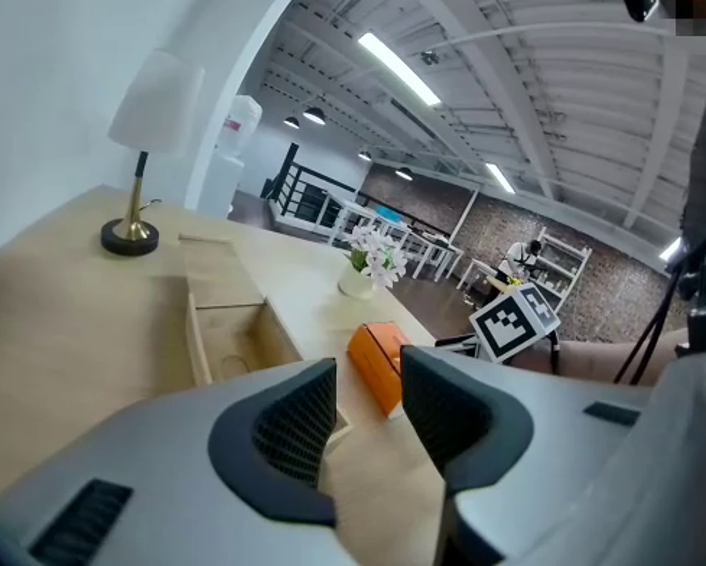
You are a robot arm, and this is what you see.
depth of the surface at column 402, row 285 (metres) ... 3.3
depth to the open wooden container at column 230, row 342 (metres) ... 0.3
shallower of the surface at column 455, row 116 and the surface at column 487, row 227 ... surface at column 455, row 116
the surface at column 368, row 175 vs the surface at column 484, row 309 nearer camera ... surface at column 484, row 309
